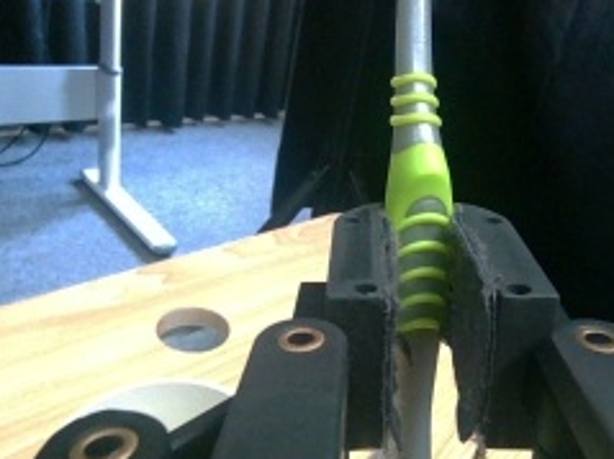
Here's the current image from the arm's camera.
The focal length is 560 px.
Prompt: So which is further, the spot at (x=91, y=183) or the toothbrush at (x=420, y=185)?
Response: The spot at (x=91, y=183)

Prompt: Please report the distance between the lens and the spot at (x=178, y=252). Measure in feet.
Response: 5.4 feet

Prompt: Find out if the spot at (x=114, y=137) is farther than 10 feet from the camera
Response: No

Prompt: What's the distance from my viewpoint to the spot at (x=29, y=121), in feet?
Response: 5.6 feet

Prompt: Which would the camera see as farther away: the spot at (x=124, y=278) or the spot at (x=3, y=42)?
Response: The spot at (x=3, y=42)

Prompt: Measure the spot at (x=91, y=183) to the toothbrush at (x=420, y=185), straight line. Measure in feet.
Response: 6.4 feet

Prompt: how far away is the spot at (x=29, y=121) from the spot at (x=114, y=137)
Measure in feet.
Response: 0.8 feet

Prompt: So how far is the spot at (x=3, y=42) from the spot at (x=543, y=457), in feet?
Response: 6.9 feet

